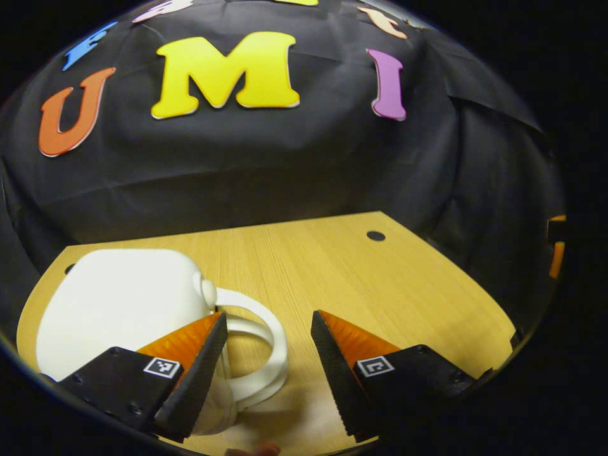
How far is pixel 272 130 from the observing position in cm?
40.4

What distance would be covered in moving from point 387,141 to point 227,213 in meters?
0.516

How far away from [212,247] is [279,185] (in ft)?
0.765

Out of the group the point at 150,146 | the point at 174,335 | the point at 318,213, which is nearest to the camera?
the point at 174,335

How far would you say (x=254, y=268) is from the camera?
37.0 cm

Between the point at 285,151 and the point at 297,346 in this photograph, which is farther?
the point at 285,151

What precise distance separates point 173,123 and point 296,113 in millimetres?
280

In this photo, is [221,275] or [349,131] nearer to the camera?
[221,275]

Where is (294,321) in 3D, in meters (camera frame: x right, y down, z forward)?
(-0.009, 0.157, 0.268)

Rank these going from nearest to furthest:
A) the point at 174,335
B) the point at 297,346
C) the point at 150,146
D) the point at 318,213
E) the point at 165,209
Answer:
the point at 174,335
the point at 297,346
the point at 150,146
the point at 165,209
the point at 318,213

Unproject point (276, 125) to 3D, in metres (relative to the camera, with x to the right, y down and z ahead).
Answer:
(-0.054, -0.266, 0.401)

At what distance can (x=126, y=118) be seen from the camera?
0.248 meters

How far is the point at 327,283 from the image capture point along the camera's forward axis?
1.145 ft

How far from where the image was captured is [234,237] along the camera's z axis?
0.456 m

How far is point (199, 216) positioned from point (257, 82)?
0.397 metres

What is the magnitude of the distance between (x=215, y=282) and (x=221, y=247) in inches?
4.66

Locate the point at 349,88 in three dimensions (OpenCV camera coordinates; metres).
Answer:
(0.133, -0.397, 0.382)

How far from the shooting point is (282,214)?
0.526m

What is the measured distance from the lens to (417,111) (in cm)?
48.7

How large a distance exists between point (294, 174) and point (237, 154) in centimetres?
14.9

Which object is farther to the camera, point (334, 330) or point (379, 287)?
point (379, 287)

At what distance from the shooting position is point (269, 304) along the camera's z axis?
0.293m

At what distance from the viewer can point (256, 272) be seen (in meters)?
0.360
